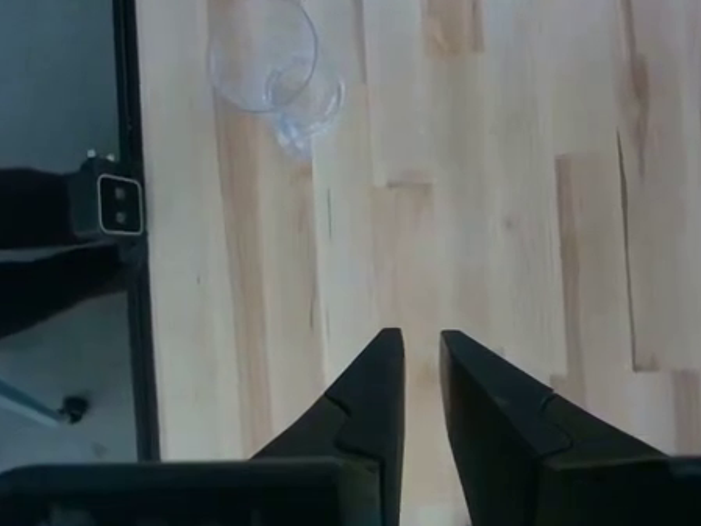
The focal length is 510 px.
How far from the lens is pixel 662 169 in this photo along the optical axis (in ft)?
1.101

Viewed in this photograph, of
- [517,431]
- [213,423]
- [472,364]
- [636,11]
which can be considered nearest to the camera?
[517,431]

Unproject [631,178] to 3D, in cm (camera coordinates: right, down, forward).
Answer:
(19.7, -5.9, 34.0)

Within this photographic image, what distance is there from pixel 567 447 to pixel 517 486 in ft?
0.034

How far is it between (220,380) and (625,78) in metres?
0.372

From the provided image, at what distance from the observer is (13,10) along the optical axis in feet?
4.527

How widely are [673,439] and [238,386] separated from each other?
1.044 ft

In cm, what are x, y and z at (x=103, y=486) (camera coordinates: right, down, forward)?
(-1.6, 1.5, 3.5)

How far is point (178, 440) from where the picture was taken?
16.12 inches

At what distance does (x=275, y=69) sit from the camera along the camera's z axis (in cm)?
39.6

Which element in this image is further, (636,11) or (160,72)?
(160,72)

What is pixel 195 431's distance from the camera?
1.334 ft

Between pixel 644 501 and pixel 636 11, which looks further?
pixel 636 11

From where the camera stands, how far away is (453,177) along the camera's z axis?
1.204 feet

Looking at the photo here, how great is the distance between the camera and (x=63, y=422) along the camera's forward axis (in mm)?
1078

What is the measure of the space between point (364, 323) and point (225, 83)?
217 mm

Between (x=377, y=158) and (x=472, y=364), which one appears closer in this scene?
(x=472, y=364)

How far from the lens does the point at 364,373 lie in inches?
3.18

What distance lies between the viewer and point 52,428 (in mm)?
1119

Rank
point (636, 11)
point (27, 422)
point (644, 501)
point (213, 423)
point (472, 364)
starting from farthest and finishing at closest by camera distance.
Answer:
point (27, 422), point (213, 423), point (636, 11), point (472, 364), point (644, 501)

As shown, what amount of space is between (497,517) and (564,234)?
0.311 m

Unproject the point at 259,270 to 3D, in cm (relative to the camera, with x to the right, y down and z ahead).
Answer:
(-6.9, 0.6, 39.7)

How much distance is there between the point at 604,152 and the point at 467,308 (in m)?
0.146
